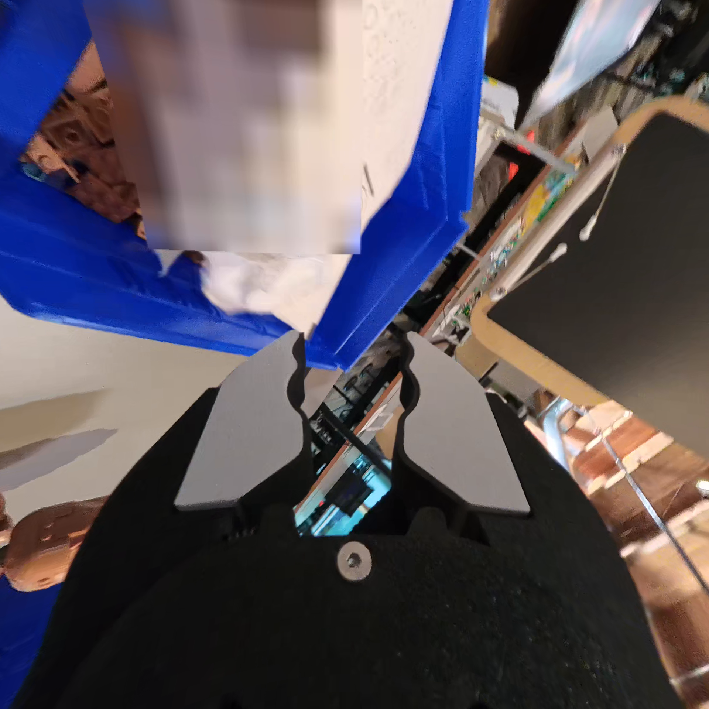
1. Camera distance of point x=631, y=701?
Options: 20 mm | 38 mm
38 mm
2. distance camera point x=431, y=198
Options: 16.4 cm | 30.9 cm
30.9 cm
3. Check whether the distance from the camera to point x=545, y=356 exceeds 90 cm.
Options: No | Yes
No
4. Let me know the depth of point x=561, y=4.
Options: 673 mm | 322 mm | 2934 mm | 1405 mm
322 mm
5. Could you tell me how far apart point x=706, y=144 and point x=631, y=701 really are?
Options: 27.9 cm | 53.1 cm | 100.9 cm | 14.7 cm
53.1 cm
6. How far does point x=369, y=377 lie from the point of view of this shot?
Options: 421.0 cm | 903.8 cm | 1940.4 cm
421.0 cm
